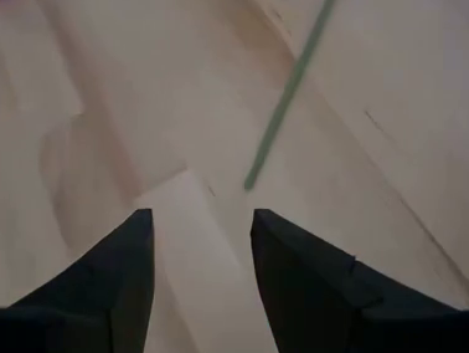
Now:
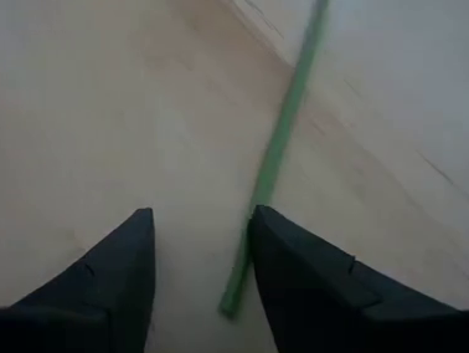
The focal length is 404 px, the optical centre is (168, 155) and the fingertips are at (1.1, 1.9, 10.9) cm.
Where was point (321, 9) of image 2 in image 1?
[329, 7]
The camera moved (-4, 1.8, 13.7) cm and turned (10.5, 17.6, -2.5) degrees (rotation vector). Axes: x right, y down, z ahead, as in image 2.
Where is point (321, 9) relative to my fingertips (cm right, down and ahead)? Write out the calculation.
In image 1: (329, 7)
Lens distortion: small
With the camera's turn undone = (329, 7) rotated by (-10.5, -17.6, 2.5) degrees = (197, 98)
Shift in x = 197 − 321 = -124 px
Pixels from centre = 197 − 168 = 29 px
Depth = (focal length × move right − pixels from centre × move ahead) / shift = (404 × (-4) − 29 × 13.7) / (-124) = (-1616 − 397.3) / (-124) = -2013.3 / (-124) = 16.2 cm
Right of the camera = (x − centre x) × depth / focal length = (321 − 168) × 16.2 / 404 = 6.1 cm
Down from the camera = (y − centre y) × depth / focal length = (9 − 155) × 16.2 / 404 = -5.9 cm
Offset = (right, down, depth) − fingertips = (6.1, -5.9, 16.2) − (1.1, 1.9, 10.9) = (5.0, -7.8, 5.3) cm
Between the fingers? no
